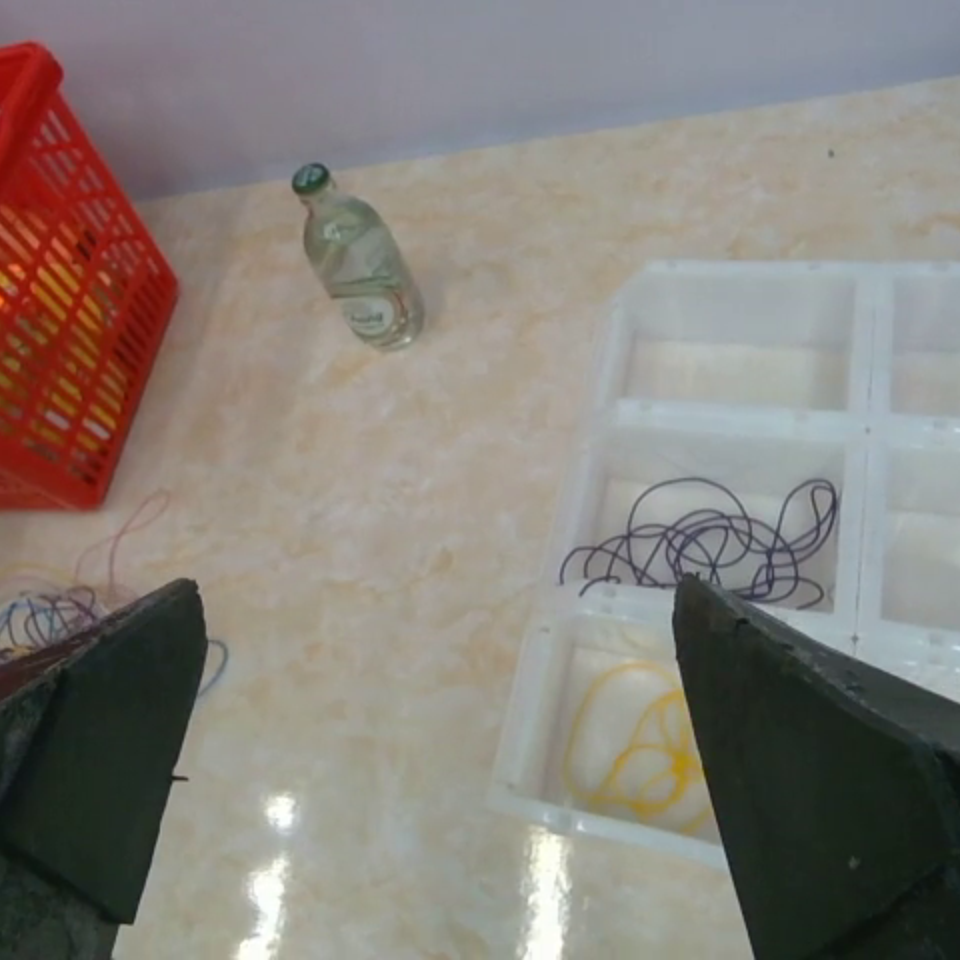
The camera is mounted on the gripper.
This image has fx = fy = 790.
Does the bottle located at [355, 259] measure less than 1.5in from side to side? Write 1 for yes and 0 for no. 0
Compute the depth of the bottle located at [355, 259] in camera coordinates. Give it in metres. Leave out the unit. 0.575
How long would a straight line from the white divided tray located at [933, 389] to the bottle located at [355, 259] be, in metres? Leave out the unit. 0.407
